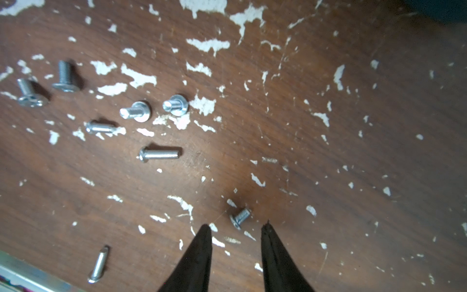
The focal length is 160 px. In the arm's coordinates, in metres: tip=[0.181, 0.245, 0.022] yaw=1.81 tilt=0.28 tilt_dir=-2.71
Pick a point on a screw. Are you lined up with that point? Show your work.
Screw: at (138, 113)
Going straight down, the gripper lands at: (236, 219)
Offset right in the image ≈ -0.058 m
Offset up in the image ≈ 0.065 m
Image right, in the arm's axes = (cos(yaw), sin(yaw)) = (cos(1.81), sin(1.81)) = (-0.237, 0.972)
Image up, in the arm's axes = (-sin(yaw), cos(yaw)) = (-0.972, -0.237)
Move = offset right * image right + offset up * image up = -0.058 * (-0.237, 0.972) + 0.065 * (-0.972, -0.237) = (-0.049, -0.072) m
Target = tip + move = (0.181, 0.245) + (-0.049, -0.072) = (0.132, 0.173) m
Length of the move = sqrt((-0.049)^2 + (-0.072)^2) = 0.087 m
Lined up (within 0.02 m)? 0.087 >= 0.02, so no
